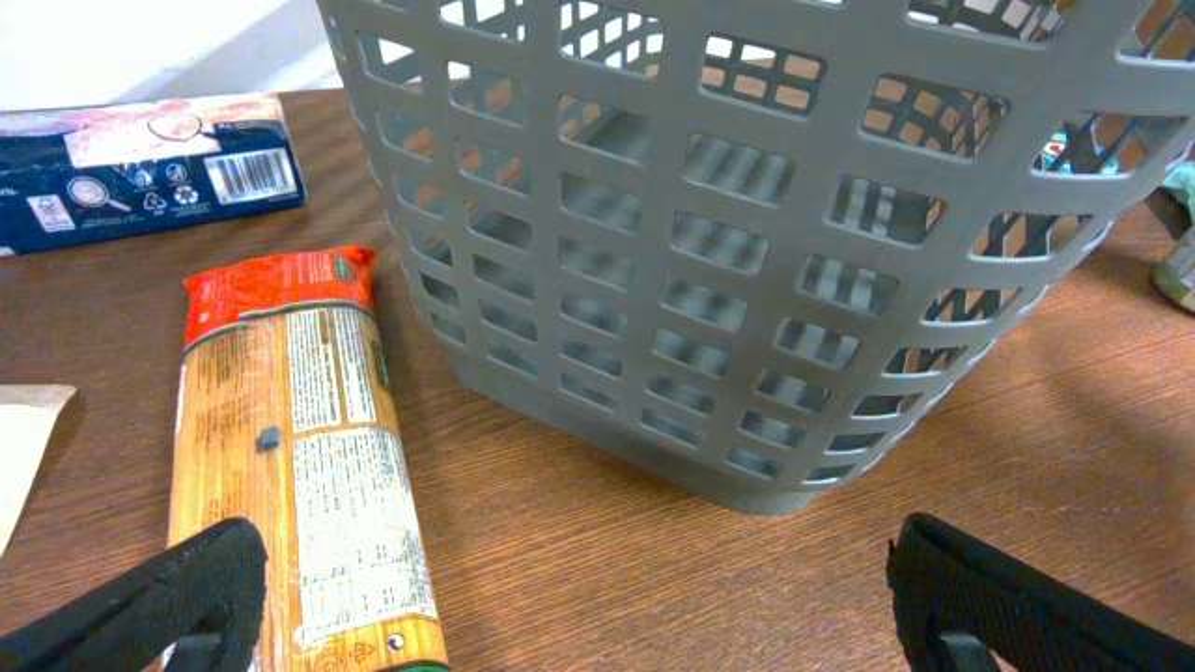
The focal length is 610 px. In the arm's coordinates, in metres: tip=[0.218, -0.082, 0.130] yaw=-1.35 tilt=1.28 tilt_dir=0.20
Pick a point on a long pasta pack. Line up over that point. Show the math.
Long pasta pack: pixel (288, 447)
Where the gripper would land: below the image
Gap right in the image ≈ -0.112 m
Gap up in the image ≈ 0.096 m
Image right, in the arm's axes = (cos(yaw), sin(yaw)) = (cos(-1.35), sin(-1.35)) = (0.219, -0.976)
Image up, in the arm's axes = (-sin(yaw), cos(yaw)) = (0.976, 0.219)
Move = gap right × image right + gap up × image up = -0.112 × (0.219, -0.976) + 0.096 × (0.976, 0.219) = (0.069, 0.130) m
Target = tip + move = (0.218, -0.082) + (0.069, 0.130) = (0.287, 0.048) m
Distance to move = √(0.069² + 0.130²) = 0.147 m
Lined up already (within 0.02 m)? 0.147 ≥ 0.02, so no
